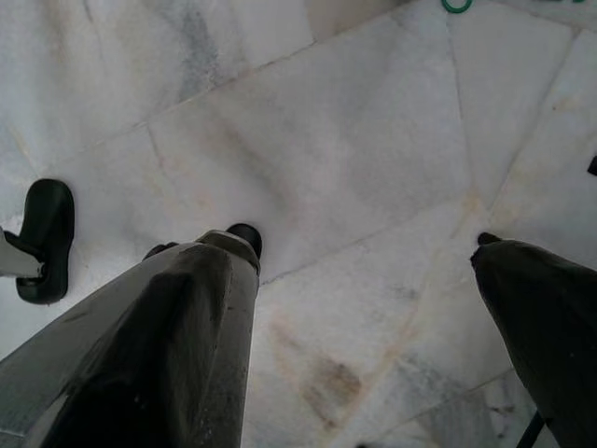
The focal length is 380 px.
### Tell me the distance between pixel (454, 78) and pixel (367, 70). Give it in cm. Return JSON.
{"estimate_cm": 15.3}

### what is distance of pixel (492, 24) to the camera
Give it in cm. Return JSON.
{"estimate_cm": 63.3}

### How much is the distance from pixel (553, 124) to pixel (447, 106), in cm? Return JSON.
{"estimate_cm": 19.8}

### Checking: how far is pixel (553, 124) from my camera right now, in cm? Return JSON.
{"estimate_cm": 65.3}

